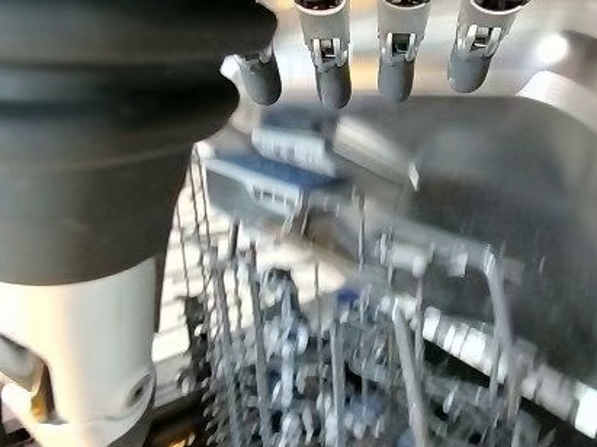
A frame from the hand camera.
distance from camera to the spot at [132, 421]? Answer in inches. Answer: That's 3.8 in.
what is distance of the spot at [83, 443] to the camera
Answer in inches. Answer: Around 3.6 in.
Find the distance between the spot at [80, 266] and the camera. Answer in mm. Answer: The depth is 69 mm.
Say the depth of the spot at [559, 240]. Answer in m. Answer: Depth: 0.248 m.
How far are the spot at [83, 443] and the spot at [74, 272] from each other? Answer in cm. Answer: Approximately 4.3 cm.
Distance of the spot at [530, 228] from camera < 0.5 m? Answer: yes
